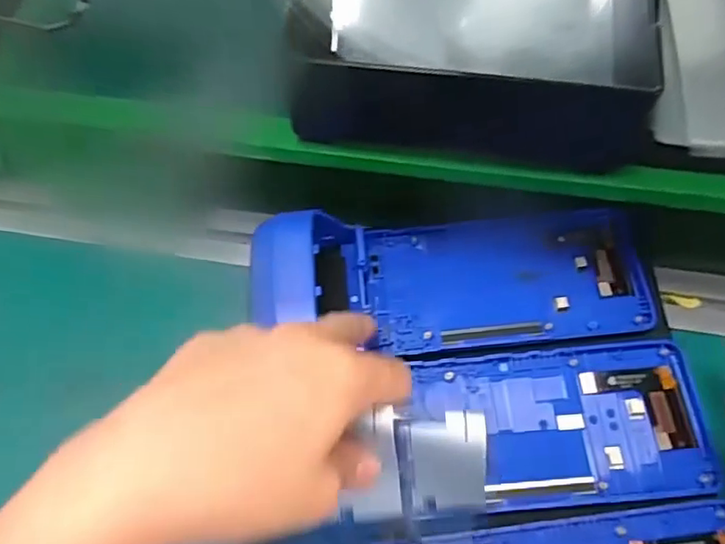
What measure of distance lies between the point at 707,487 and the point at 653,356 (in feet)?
0.232

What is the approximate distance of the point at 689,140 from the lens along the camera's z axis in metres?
0.261

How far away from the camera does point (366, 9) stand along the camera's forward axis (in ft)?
0.918

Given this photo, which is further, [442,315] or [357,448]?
[442,315]

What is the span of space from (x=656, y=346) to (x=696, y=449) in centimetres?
5.7

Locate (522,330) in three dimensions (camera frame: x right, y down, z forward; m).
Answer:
(0.092, 0.034, 0.336)

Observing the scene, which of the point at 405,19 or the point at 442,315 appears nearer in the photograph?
the point at 405,19

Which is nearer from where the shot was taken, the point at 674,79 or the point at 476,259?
the point at 674,79

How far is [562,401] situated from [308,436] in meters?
0.185

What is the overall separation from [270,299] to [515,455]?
15.3cm

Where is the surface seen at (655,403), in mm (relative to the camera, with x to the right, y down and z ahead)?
(159, 71, 315)

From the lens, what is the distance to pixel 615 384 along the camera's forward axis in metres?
0.320

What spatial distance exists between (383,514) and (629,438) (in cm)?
14.6

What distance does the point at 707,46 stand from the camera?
11.02 inches

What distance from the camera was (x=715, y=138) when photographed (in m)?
0.261

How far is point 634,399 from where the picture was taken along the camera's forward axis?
0.317m

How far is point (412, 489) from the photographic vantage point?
247 mm

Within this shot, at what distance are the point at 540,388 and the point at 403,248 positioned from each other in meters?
0.115

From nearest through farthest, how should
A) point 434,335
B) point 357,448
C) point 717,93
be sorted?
1. point 357,448
2. point 717,93
3. point 434,335

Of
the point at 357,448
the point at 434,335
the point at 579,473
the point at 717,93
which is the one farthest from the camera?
the point at 434,335

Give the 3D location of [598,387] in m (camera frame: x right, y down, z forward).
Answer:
(0.130, 0.063, 0.320)

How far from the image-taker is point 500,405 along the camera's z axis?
319mm

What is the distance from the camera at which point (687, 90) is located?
0.271 m
